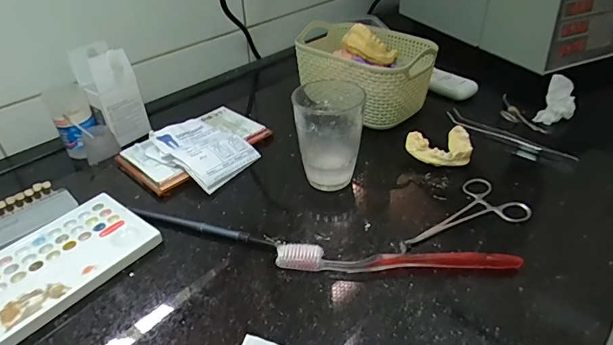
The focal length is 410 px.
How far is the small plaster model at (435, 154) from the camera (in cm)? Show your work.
Edge pixels: (405, 150), (471, 141)
True size across the view: about 7.1 cm
Apparent size = sqrt((471 - 405)^2 + (150 - 141)^2) = 67 px
Distance from the camera = focal length * true size / apparent size = 410 * 7.1 / 67 = 43.4 cm
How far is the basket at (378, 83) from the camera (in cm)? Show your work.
Edge pixels: (294, 47), (439, 48)
True size across the view: about 18.9 cm
Apparent size = sqrt((439 - 294)^2 + (48 - 47)^2) = 145 px
Distance from the camera = focal length * true size / apparent size = 410 * 18.9 / 145 = 53.4 cm
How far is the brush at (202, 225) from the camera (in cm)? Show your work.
Edge pixels: (134, 212), (275, 244)
True size across the view: about 13.0 cm
Apparent size = sqrt((275 - 134)^2 + (244 - 212)^2) = 145 px
Distance from the camera = focal length * true size / apparent size = 410 * 13.0 / 145 = 36.8 cm
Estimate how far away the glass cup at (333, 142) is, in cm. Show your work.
Edge pixels: (328, 79), (328, 191)
True size across the view: about 11.0 cm
Apparent size = 191 - 79 = 112 px
Distance from the camera = focal length * true size / apparent size = 410 * 11.0 / 112 = 40.3 cm
